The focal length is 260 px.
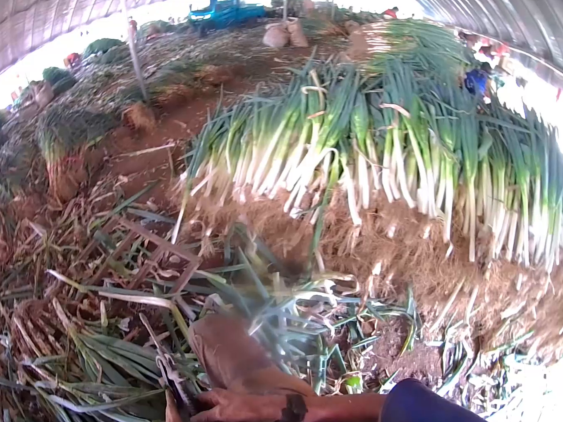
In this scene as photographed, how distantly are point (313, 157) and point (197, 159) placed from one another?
711 millimetres

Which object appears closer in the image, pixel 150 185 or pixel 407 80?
pixel 407 80

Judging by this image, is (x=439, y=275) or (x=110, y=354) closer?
(x=110, y=354)

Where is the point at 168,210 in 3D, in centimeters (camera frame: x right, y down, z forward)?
(-69.5, -0.7, 146.0)

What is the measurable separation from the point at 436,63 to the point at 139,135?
2802 mm

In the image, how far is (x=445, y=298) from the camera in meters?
0.894

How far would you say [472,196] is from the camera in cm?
82.1

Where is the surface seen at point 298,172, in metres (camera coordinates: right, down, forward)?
(0.077, -0.171, 1.126)

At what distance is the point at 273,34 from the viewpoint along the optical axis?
13.841ft

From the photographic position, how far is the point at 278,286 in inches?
41.96

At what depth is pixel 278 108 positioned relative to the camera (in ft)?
4.328

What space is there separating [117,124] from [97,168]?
69.8 cm

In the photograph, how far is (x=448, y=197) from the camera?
0.846 metres

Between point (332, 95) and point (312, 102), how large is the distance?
117mm

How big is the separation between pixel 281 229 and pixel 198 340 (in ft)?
2.139

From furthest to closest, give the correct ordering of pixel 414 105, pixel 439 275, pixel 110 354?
pixel 414 105 > pixel 439 275 > pixel 110 354

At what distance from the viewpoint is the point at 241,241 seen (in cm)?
122.3

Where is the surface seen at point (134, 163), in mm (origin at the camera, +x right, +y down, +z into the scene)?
(-1192, -407, 1812)

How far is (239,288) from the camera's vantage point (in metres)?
1.063

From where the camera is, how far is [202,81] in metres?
2.811

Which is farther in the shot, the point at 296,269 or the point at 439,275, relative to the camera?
the point at 296,269

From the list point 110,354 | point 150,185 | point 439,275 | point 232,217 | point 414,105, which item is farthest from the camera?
point 150,185

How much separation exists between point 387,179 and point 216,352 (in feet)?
2.863
